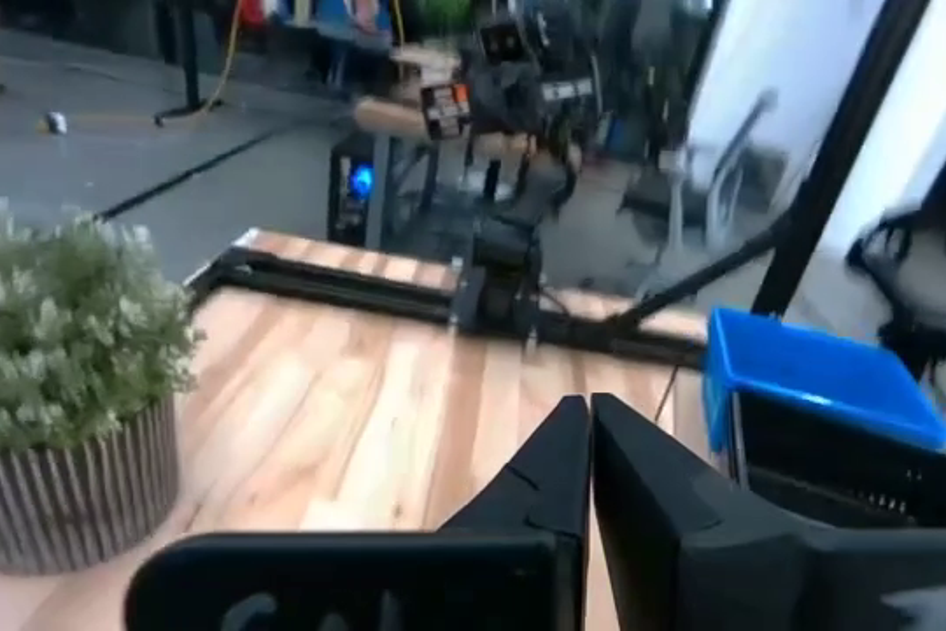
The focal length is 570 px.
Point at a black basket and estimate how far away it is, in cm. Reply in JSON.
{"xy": [850, 479], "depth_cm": 40.1}
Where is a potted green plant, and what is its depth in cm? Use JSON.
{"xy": [83, 333], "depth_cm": 32.3}
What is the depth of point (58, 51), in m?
4.116
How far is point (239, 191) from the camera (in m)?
2.820
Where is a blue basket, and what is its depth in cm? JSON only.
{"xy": [834, 375], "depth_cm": 47.9}
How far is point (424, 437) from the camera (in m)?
0.584
